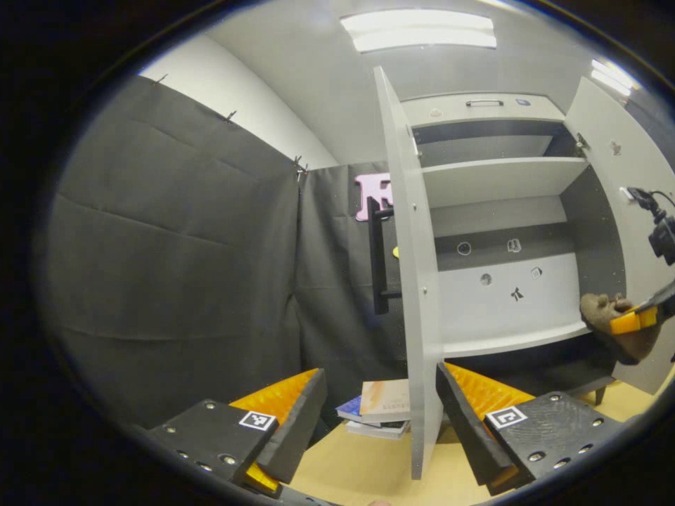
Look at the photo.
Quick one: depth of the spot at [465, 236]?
658 mm
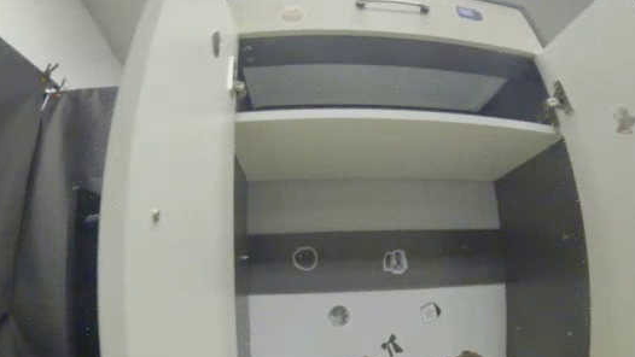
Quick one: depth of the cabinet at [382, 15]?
620 mm
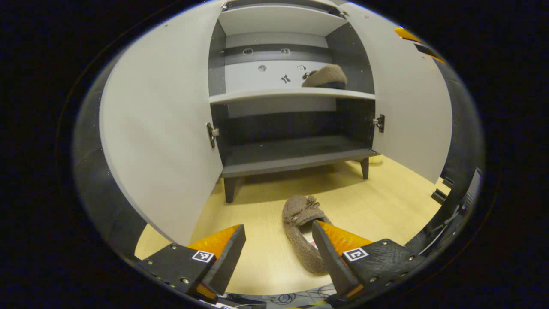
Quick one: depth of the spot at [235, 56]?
441 mm
